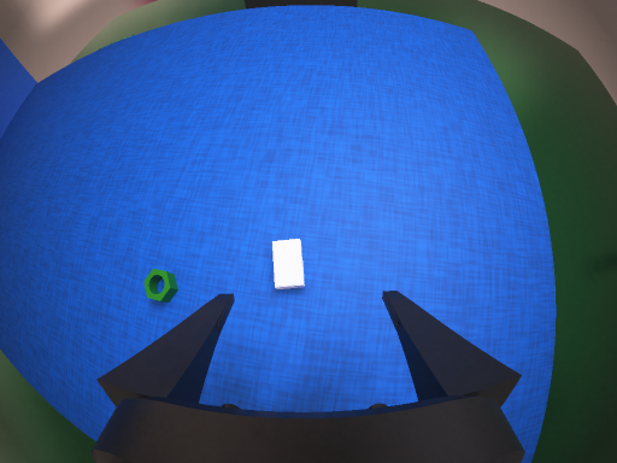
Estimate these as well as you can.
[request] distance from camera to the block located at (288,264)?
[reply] 23.9cm
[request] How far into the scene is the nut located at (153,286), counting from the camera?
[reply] 24.7cm
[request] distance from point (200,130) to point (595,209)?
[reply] 250.3cm
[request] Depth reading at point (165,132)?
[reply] 33.2cm
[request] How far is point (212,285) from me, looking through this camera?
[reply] 25.3cm
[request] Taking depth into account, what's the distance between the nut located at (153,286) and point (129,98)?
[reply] 38.7cm
